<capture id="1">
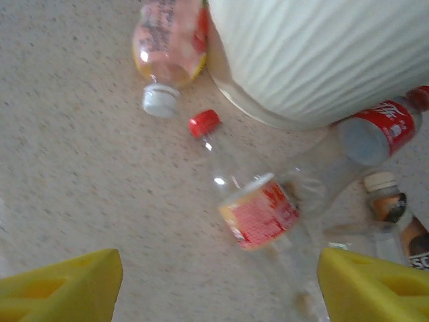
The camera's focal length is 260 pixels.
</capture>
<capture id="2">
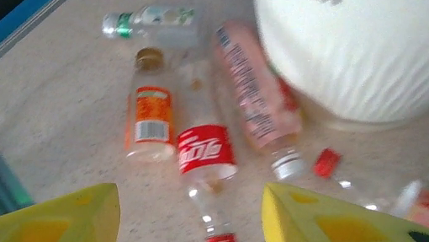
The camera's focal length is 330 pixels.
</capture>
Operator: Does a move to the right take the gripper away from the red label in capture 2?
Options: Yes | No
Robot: No
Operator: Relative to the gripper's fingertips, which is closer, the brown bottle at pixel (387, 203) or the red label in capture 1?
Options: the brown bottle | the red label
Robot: the red label
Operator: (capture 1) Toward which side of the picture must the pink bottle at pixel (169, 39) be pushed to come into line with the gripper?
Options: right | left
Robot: right
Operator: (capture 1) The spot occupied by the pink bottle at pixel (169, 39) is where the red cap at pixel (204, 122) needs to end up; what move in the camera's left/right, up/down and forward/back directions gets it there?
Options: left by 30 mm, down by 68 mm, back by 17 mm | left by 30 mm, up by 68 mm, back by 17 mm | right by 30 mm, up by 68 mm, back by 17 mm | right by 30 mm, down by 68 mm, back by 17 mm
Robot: left by 30 mm, up by 68 mm, back by 17 mm
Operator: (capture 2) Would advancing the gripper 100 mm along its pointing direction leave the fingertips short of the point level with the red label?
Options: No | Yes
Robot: Yes
